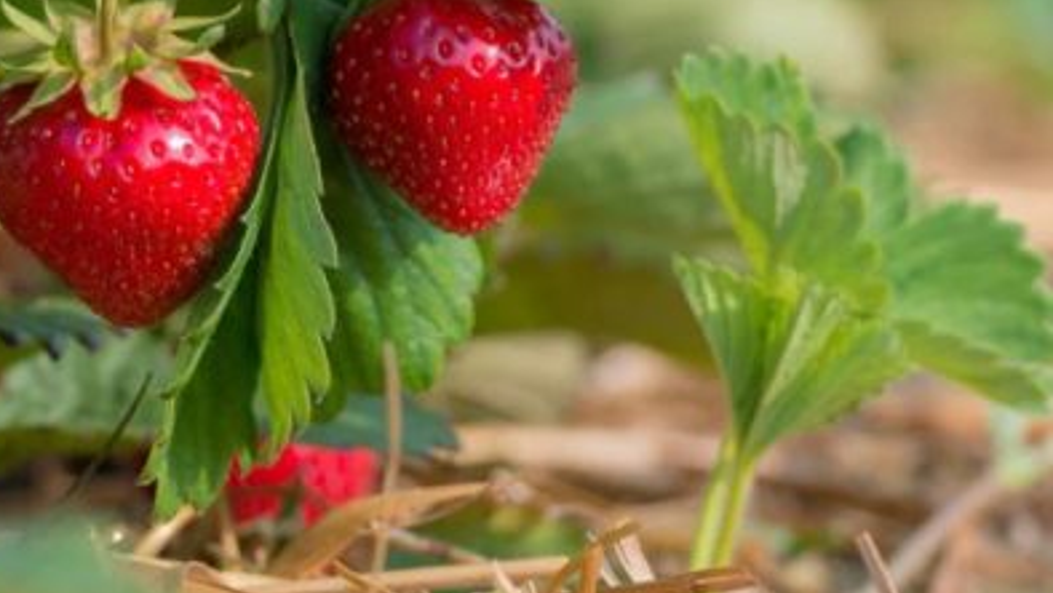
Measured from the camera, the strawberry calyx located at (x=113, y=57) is forty-six centimetres away.
